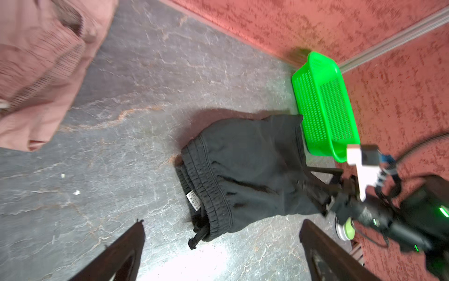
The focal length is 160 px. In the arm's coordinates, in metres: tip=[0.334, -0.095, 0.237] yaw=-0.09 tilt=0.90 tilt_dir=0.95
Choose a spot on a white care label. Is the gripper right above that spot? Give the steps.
White care label: pixel (194, 199)
Spot straight below the gripper: (150, 203)
Gap right in the picture ≈ 0.077 m
Gap up in the picture ≈ 0.004 m
Picture right, in the arm's axes = (cos(yaw), sin(yaw)) = (cos(-0.09), sin(-0.09)) = (0.996, -0.090)
Picture up, in the arm's axes = (-sin(yaw), cos(yaw)) = (0.090, 0.996)
Move = gap right × picture right + gap up × picture up = 0.077 × (0.996, -0.090) + 0.004 × (0.090, 0.996) = (0.077, -0.003) m
Target = tip + move = (0.334, -0.095) + (0.077, -0.003) = (0.411, -0.098) m
Length of the move = √(0.077² + (-0.003)²) = 0.077 m
Lined up (within 0.02 m)? 0.077 ≥ 0.02, so no
